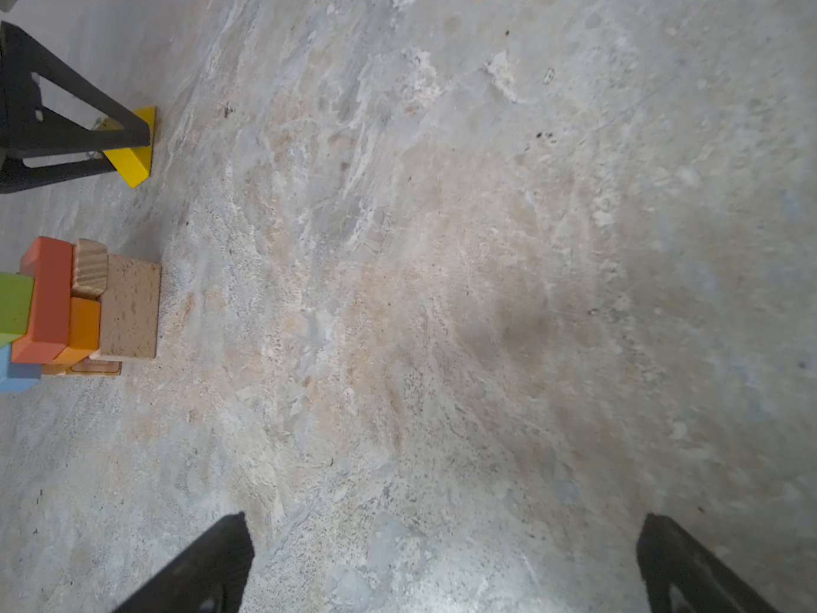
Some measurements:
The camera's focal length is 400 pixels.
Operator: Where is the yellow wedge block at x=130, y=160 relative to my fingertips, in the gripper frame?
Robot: Left by 22.6 centimetres, then up by 5.0 centimetres, then forward by 25.1 centimetres
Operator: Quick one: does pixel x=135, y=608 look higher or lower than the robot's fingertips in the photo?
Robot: Lower
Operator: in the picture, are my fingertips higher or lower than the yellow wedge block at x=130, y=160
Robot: Lower
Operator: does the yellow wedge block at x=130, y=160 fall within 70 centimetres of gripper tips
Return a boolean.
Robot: True
